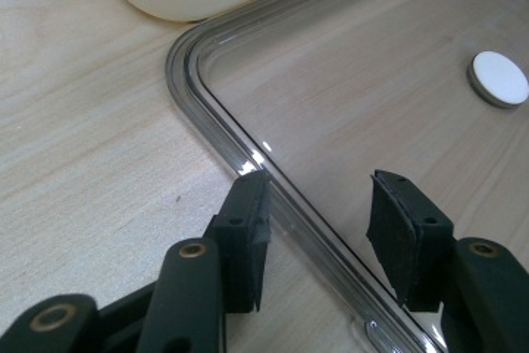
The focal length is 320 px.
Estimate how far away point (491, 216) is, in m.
0.142
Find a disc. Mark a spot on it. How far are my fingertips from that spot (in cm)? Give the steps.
Where the fingertips would meet: pixel (316, 197), depth ≈ 11.4 cm
Disc: pixel (500, 78), depth ≈ 17.4 cm
Forward = object depth − fingertip depth = 17.4 − 11.4 = 6.0 cm
Right of the fingertips ≈ 10.6 cm
Down from the fingertips ≈ -6.1 cm
Distance = √(forward² + right² + down²) = √(6.0² + 10.6² + (-6.1)²) = 13.6 cm
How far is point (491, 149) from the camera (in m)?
0.159
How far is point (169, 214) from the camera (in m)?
0.106
